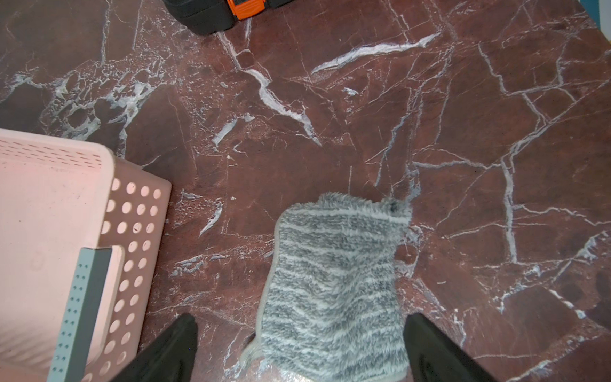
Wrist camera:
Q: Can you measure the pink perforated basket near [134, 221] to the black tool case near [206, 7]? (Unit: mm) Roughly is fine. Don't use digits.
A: one hundred ninety-five millimetres
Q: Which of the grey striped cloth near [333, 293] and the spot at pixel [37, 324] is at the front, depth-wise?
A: the grey striped cloth near [333, 293]
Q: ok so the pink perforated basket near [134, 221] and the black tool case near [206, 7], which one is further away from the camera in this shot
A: the black tool case
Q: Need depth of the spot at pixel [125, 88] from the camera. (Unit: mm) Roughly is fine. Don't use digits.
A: two hundred sixty-five millimetres
